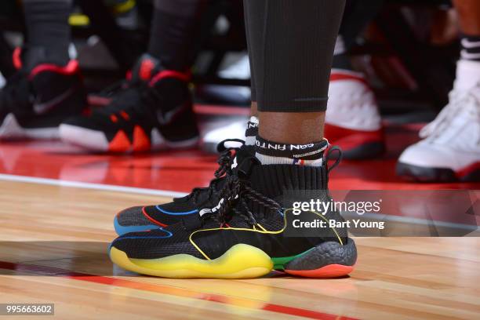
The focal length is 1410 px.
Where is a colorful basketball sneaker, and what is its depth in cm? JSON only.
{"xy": [248, 230], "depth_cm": 176.4}
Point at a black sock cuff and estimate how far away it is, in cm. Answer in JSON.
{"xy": [291, 149], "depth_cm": 176.2}
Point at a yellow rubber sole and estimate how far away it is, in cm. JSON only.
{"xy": [201, 267], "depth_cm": 174.0}
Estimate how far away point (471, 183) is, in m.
2.58
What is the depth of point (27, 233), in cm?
196.5
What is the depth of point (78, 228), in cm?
201.3
